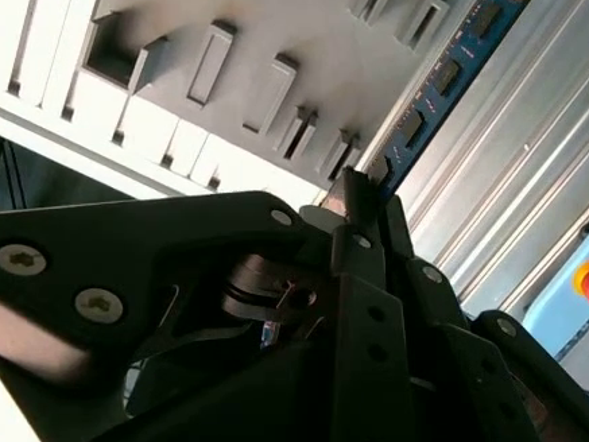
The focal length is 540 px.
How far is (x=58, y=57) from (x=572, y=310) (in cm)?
44.3

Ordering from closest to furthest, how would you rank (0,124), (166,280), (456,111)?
(166,280)
(456,111)
(0,124)

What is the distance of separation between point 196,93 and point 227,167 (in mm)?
65

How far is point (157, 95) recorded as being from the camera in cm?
39.7

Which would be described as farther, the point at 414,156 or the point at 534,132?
the point at 534,132

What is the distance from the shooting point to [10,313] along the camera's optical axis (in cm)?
7.1

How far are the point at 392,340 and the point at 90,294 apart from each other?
4.9 cm

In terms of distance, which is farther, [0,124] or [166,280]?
[0,124]

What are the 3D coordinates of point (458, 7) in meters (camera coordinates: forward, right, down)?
(0.357, 0.110, -0.143)

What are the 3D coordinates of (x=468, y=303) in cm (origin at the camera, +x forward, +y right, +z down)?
(47.2, 15.7, 7.5)

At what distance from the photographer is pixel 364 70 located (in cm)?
37.8

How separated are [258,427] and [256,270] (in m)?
0.044

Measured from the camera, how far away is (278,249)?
0.112 m

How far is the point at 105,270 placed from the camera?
0.271 feet

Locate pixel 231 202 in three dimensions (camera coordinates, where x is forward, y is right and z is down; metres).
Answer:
(0.114, -0.013, -0.004)

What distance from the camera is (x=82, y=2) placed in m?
0.374

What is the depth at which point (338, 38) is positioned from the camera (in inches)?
14.51

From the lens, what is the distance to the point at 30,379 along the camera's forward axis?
7.4cm

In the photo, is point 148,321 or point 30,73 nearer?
point 148,321

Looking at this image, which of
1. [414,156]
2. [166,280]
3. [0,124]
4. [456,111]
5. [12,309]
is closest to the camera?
[12,309]

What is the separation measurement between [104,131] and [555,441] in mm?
390

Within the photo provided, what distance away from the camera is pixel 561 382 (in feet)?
0.358

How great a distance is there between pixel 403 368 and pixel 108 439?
46mm
